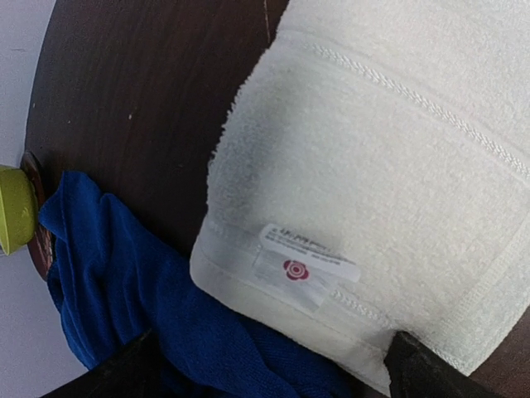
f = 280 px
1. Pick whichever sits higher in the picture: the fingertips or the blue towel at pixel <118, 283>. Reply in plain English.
In the picture, the blue towel at pixel <118, 283> appears higher than the fingertips.
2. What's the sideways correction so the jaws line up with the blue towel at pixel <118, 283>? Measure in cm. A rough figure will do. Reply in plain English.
Best guess: 10 cm left.
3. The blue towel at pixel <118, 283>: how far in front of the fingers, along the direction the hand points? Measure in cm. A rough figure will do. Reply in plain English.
I'd say 6 cm.
